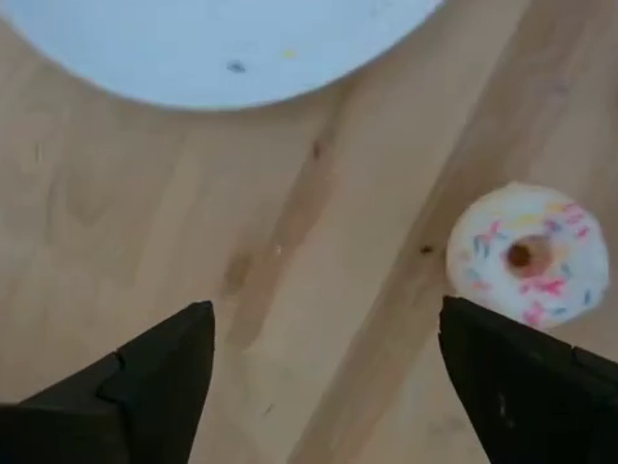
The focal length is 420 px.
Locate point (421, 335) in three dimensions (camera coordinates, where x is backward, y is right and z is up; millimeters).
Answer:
(-168, 45, -41)

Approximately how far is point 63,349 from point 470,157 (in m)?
0.194

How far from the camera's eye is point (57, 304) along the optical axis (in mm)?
183

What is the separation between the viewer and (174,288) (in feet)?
0.572

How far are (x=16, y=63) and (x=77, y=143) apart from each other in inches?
1.55

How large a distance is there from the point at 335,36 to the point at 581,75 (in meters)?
0.083

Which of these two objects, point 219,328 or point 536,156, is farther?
point 219,328

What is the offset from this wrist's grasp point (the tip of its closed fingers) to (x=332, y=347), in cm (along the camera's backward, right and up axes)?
(-6.3, 0.6, -2.8)

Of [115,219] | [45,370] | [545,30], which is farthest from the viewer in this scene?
[45,370]

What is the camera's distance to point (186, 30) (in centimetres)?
14.0

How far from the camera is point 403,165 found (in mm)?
155

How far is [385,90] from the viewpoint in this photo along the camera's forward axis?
14.9cm

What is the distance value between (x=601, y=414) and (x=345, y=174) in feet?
0.367

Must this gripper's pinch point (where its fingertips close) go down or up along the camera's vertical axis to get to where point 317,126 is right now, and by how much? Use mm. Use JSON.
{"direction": "up", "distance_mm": 59}

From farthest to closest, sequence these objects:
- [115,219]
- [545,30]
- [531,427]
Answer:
[115,219], [545,30], [531,427]

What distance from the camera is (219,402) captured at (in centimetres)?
18.5

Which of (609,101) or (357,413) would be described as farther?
(357,413)

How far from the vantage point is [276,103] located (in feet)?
0.504

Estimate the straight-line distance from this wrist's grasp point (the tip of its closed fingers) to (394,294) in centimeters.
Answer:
6.3

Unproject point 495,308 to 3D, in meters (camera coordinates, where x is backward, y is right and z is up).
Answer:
(-0.151, 0.065, -0.027)

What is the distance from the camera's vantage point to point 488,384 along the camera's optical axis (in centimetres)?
8.5

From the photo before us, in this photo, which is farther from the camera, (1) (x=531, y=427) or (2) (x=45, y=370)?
(2) (x=45, y=370)

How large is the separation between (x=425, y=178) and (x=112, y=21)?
0.122 metres

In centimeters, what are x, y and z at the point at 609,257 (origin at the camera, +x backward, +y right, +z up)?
(-15.5, 10.8, -0.9)

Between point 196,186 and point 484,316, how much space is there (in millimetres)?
115

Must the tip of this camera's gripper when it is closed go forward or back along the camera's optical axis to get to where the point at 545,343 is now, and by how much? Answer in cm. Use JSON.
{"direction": "back", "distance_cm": 3.2}

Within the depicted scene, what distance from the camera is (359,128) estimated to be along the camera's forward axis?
153 millimetres
